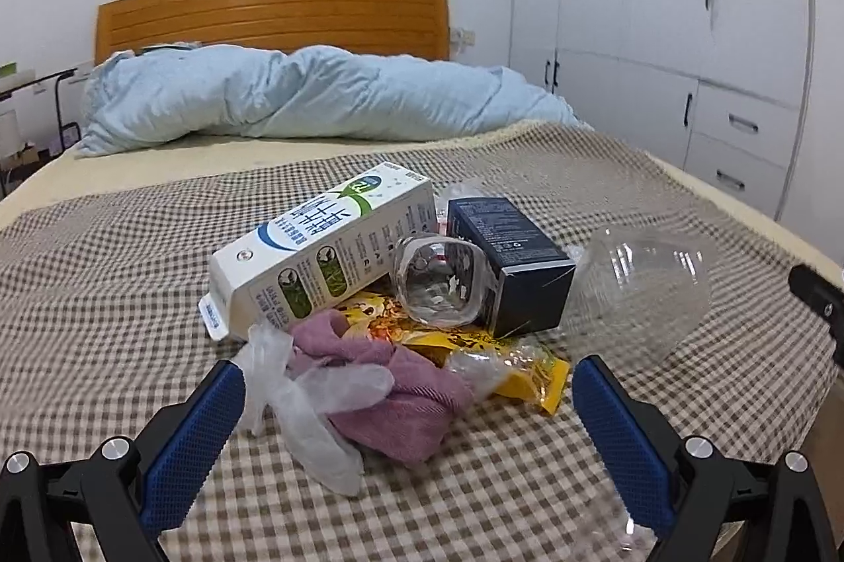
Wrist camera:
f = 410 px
[request] To pick up the white milk carton, how wide is it across in cm? Just the number.
[reply] 9.2
[request] So how far away from us is the white milk carton in this picture in cm? Just the number.
[reply] 31.8
[request] How far away from the viewer does the yellow noodle packet sit in cm? Just the number.
[reply] 26.4
